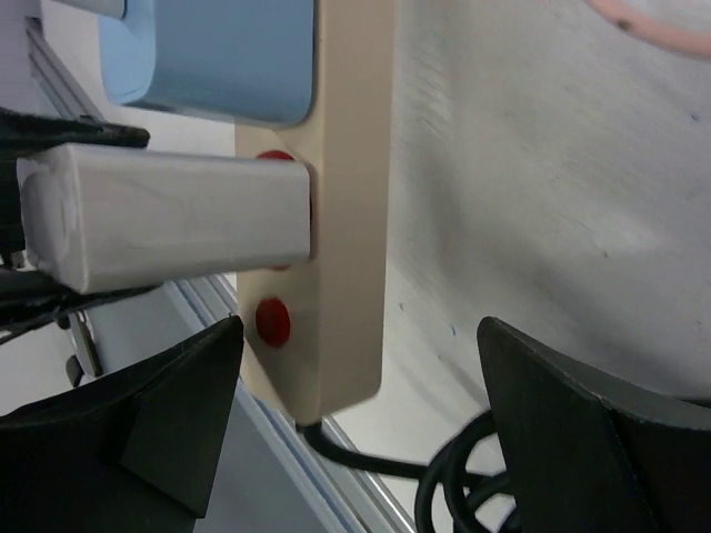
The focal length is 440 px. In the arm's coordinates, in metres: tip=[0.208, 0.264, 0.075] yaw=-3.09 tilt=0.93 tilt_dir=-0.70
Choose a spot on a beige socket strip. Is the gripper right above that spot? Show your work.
Beige socket strip: pixel (327, 369)
Where the gripper would land: (360, 326)
Gap right in the image ≈ 0.013 m (measured parallel to the ground, though from here the point appears left of the landing spot)
Gap up in the image ≈ -0.001 m
Image right, in the arm's axes = (cos(yaw), sin(yaw)) = (cos(-3.09), sin(-3.09)) = (-0.999, -0.052)
Image up, in the arm's axes = (-sin(yaw), cos(yaw)) = (0.052, -0.999)
Move = gap right × image right + gap up × image up = 0.013 × (-0.999, -0.052) + (-0.001) × (0.052, -0.999) = (-0.013, 0.000) m
New position = tip + move = (0.208, 0.264) + (-0.013, 0.000) = (0.195, 0.264) m
Distance to move = √((-0.013)² + 0.000²) = 0.013 m
Lined up (within 0.02 m)? 0.013 < 0.02, so yes
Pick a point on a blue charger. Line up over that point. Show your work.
Blue charger: pixel (223, 60)
Where the gripper would land: (360, 326)
Gap right in the image ≈ 0.003 m
Gap up in the image ≈ 0.078 m
Image right, in the arm's axes = (cos(yaw), sin(yaw)) = (cos(-3.09), sin(-3.09)) = (-0.999, -0.052)
Image up, in the arm's axes = (-sin(yaw), cos(yaw)) = (0.052, -0.999)
Move = gap right × image right + gap up × image up = 0.003 × (-0.999, -0.052) + 0.078 × (0.052, -0.999) = (0.001, -0.078) m
New position = tip + move = (0.208, 0.264) + (0.001, -0.078) = (0.209, 0.186) m
Distance to move = √(0.001² + (-0.078)²) = 0.078 m
Lined up already (within 0.02 m)? 0.078 ≥ 0.02, so no
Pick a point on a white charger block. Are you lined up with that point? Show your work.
White charger block: pixel (117, 219)
Where the gripper would land: (360, 326)
Gap right in the image ≈ 0.003 m
Gap up in the image ≈ 0.047 m
Image right, in the arm's axes = (cos(yaw), sin(yaw)) = (cos(-3.09), sin(-3.09)) = (-0.999, -0.052)
Image up, in the arm's axes = (-sin(yaw), cos(yaw)) = (0.052, -0.999)
Move = gap right × image right + gap up × image up = 0.003 × (-0.999, -0.052) + 0.047 × (0.052, -0.999) = (-0.001, -0.047) m
New position = tip + move = (0.208, 0.264) + (-0.001, -0.047) = (0.207, 0.217) m
Distance to move = √((-0.001)² + (-0.047)²) = 0.047 m
Lined up (within 0.02 m)? 0.047 ≥ 0.02, so no
